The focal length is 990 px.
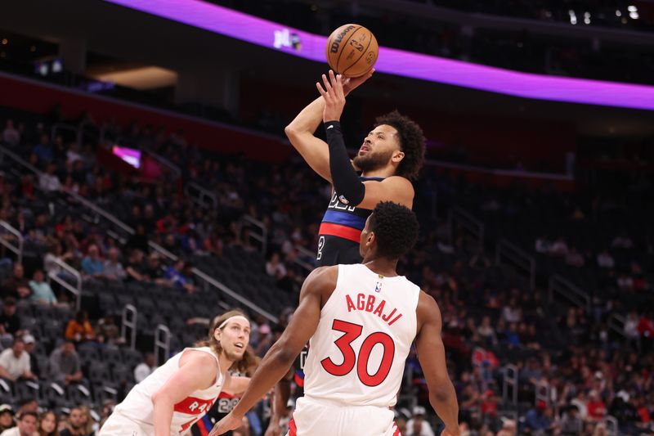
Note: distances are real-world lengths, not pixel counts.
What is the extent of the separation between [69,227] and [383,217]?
38.7 feet

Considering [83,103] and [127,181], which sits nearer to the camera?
[127,181]

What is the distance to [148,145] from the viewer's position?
22906mm

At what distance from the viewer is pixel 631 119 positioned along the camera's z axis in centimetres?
3309

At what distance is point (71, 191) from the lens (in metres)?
17.5

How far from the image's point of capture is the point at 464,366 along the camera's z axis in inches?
726

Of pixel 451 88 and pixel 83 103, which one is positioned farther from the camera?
pixel 451 88

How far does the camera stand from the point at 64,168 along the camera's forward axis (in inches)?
727

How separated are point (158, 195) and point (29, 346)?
25.3 ft

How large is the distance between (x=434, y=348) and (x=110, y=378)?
899cm

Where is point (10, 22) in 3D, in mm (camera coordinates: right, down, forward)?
(-8037, -4957, 25188)

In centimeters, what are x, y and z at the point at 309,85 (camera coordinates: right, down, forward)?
(-55, -415, 3114)

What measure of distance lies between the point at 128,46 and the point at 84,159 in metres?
8.67

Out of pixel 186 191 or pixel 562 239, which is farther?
pixel 562 239

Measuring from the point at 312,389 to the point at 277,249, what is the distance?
1632 cm

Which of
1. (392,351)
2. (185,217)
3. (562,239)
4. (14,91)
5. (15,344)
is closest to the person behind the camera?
(392,351)

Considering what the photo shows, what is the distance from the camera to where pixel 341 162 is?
5.43m

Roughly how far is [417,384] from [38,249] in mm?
6762

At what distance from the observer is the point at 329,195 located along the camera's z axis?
25.5 meters

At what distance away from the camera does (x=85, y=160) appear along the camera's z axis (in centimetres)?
1933

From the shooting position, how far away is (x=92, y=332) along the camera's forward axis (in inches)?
535

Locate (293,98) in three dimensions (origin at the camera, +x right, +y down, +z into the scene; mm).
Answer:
(-1052, -3791, 31531)

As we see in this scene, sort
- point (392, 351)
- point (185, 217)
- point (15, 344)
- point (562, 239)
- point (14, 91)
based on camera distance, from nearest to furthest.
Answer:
1. point (392, 351)
2. point (15, 344)
3. point (185, 217)
4. point (14, 91)
5. point (562, 239)
